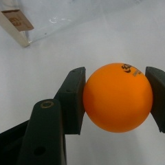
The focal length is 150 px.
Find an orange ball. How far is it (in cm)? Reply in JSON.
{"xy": [117, 96], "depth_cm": 8.1}
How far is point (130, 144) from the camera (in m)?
0.166
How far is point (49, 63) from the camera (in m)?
0.191
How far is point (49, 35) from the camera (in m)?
0.199
